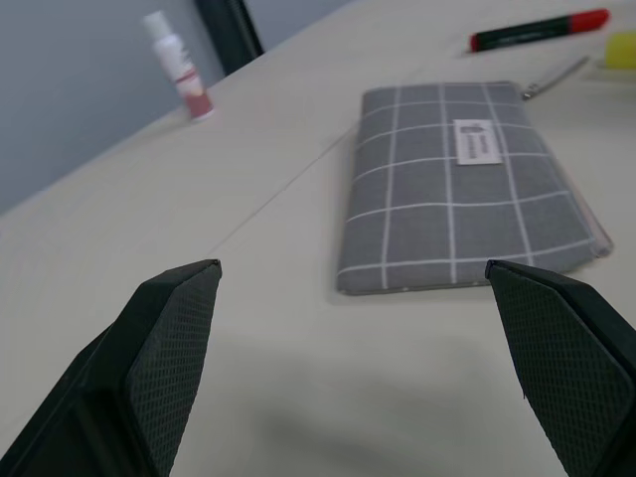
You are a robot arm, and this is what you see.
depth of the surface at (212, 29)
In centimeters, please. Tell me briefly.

Around 94.1 centimeters.

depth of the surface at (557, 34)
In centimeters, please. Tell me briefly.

Around 38.6 centimeters.

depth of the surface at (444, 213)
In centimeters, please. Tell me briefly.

Around 21.2 centimeters.

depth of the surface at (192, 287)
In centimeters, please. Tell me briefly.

Around 8.2 centimeters.

